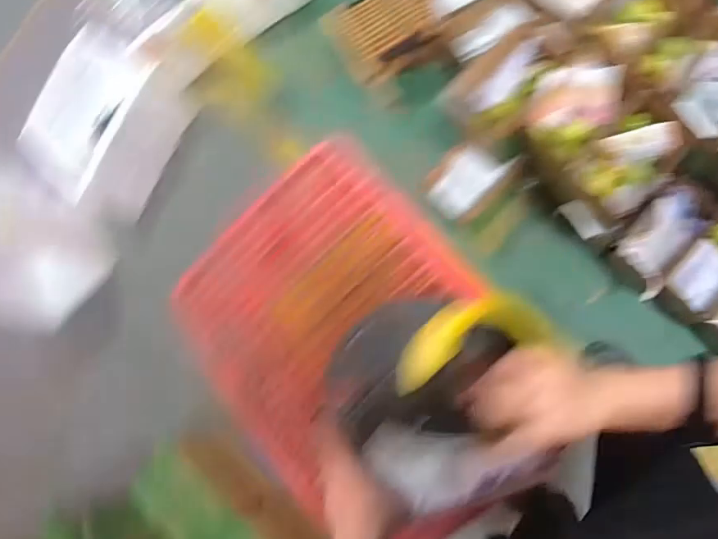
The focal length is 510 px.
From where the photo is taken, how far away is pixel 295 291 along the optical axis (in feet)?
2.401

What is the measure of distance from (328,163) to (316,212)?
0.087 meters

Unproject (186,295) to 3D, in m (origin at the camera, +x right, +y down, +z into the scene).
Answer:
(-0.300, 0.052, 0.841)

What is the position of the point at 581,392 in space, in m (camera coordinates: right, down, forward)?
(0.165, 0.100, 0.352)

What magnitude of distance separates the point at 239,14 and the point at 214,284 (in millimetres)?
1063

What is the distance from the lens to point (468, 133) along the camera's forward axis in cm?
104.3

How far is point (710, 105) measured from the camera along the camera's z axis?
760 millimetres

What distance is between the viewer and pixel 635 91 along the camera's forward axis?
83.7 cm

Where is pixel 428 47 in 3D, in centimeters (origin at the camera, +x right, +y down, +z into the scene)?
(17.2, -58.3, 123.2)

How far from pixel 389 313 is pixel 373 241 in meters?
0.102

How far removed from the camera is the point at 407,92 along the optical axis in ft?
4.341

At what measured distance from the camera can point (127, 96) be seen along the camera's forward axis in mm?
1381

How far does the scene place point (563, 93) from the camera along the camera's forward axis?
0.905m

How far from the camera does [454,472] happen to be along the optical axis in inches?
17.85

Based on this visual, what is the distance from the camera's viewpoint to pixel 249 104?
5.001 feet

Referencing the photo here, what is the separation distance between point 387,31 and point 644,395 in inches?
45.17
